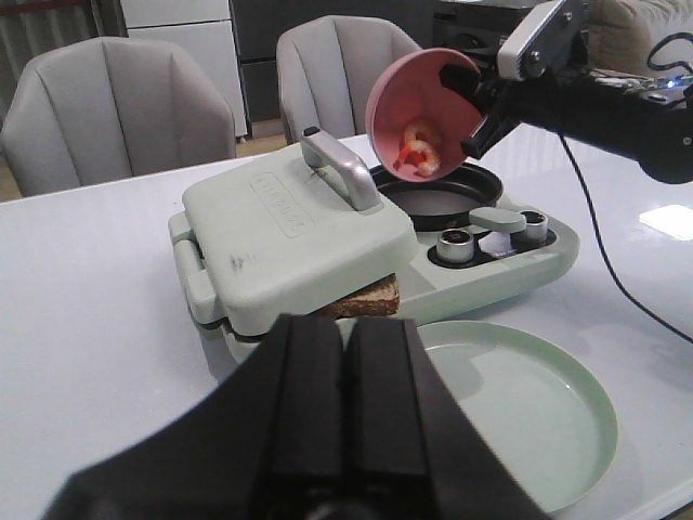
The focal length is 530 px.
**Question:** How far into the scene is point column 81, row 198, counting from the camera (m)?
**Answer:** Roughly 0.822m from the viewpoint.

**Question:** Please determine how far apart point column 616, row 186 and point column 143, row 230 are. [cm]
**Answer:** Looks like 65.3cm.

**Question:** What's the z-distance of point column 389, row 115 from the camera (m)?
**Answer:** It's about 0.562m away.

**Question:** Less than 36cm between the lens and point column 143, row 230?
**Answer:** no

